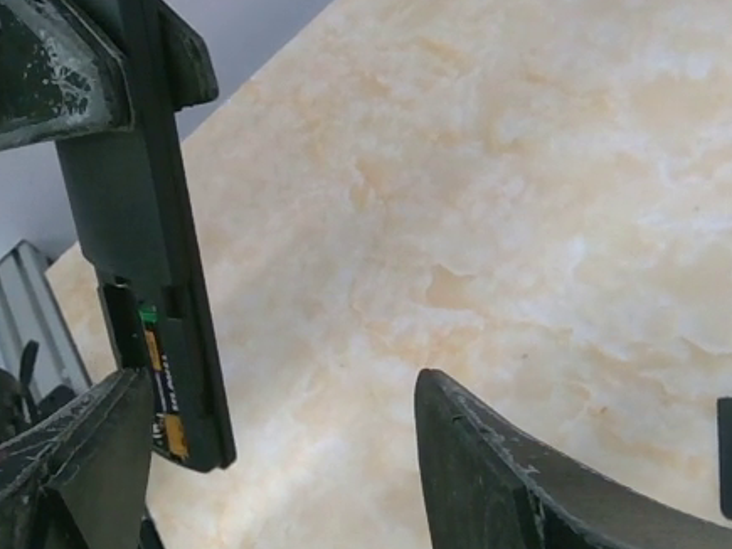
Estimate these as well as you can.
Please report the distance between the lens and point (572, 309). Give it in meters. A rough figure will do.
Estimated at 0.42 m.
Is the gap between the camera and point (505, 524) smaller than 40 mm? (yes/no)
no
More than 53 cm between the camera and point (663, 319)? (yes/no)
no
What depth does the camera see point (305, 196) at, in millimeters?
Depth: 558 mm.
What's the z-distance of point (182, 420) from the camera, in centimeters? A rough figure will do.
Maybe 18 cm.
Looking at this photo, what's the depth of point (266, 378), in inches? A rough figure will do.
About 19 in from the camera.
